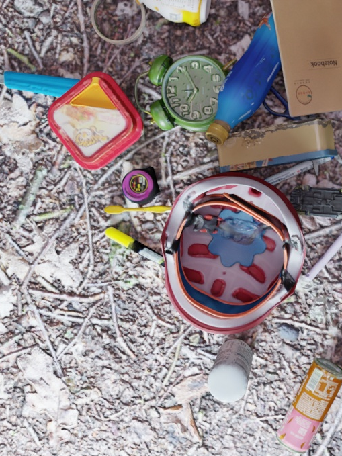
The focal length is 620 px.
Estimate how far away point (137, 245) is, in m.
0.99
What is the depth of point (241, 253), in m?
0.86
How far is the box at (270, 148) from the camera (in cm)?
91.2
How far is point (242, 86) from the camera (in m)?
0.86
